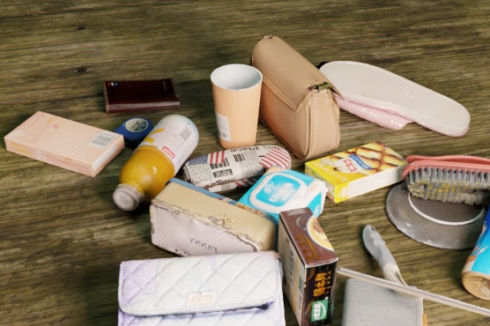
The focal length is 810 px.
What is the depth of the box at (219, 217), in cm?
106.2
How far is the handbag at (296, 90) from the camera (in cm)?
128.8
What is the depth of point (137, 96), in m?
1.37
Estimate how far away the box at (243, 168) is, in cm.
121.7
